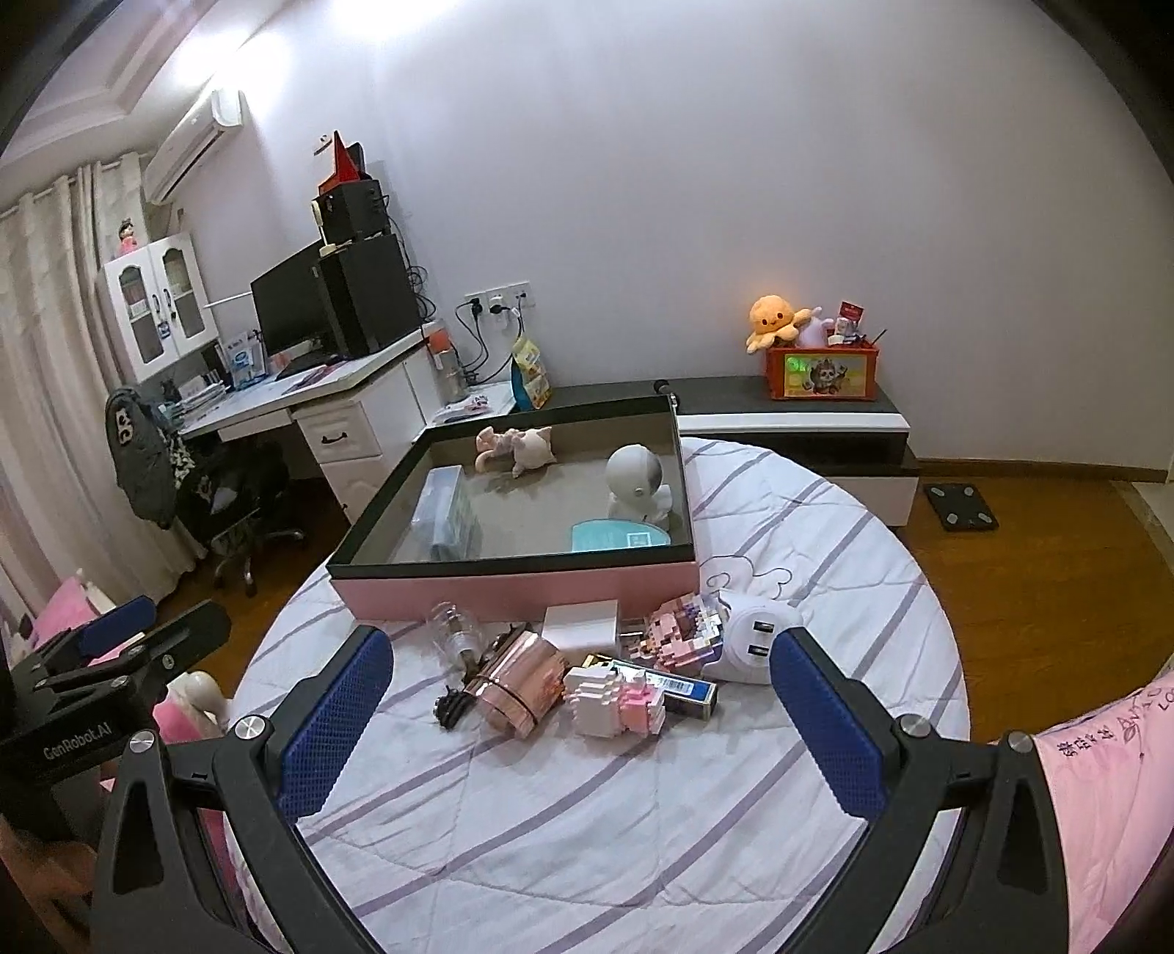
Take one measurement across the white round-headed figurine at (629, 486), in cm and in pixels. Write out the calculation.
Real span ≈ 4.1 cm
Opposite edges: (609, 488), (663, 484)
Span in pixels = √((663 - 609)² + (488 - 484)²) = 54 px
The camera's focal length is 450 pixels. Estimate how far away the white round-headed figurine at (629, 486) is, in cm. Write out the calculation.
Distance = focal length · real span / span in pixels = 450 · 4.1 / 54 = 34.2 cm
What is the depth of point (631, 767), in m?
0.21
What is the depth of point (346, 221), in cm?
106.1
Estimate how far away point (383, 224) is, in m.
1.20
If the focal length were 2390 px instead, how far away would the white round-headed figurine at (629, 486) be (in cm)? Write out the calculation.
Distance = focal length · real span / span in pixels = 2390 · 4.1 / 54 = 181.5 cm
